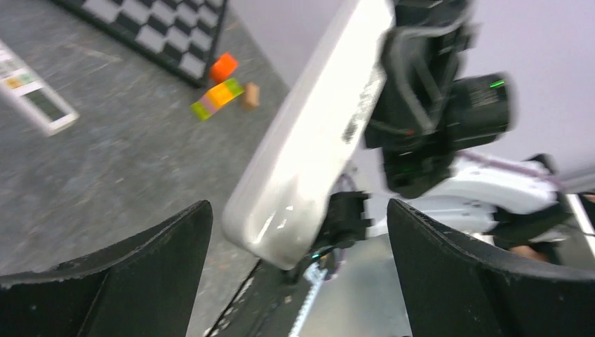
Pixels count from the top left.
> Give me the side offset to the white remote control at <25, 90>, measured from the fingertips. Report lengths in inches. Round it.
left: 12 inches
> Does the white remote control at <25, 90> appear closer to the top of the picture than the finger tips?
yes
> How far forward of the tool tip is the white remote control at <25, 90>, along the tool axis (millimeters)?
196 millimeters
